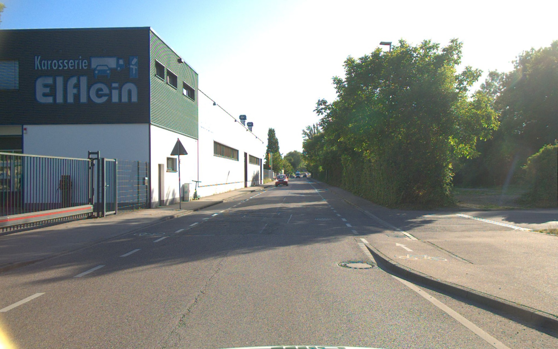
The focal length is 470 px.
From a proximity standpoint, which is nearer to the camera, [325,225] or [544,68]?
[325,225]

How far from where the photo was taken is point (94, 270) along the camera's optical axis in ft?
26.8

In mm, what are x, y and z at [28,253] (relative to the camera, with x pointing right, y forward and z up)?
(-5413, 9959, -1660)

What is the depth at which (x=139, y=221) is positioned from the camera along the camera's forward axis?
55.4ft

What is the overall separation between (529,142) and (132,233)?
184 ft

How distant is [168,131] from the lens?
25.1 metres

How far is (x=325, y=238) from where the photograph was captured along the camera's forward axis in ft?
39.5

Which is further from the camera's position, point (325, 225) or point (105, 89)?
point (105, 89)

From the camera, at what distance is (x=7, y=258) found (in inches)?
365

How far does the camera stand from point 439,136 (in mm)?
24010

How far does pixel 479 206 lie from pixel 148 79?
54.5 feet

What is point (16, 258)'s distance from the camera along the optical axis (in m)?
9.37

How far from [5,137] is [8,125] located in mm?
1773

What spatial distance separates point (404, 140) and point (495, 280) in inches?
687

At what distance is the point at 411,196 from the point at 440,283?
16254mm

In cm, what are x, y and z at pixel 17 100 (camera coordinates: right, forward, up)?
(-1281, 2258, 325)

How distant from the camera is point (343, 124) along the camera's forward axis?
24.9 m

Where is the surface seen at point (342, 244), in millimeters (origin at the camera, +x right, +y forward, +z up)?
(1387, 11016, -1620)

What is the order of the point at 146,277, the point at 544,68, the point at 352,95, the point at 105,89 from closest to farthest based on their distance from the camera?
the point at 146,277 → the point at 105,89 → the point at 352,95 → the point at 544,68

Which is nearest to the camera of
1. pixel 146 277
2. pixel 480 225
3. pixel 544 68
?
pixel 146 277

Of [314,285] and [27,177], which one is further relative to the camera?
[27,177]

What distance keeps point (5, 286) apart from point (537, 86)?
60394 mm

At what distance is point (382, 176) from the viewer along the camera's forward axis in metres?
25.7
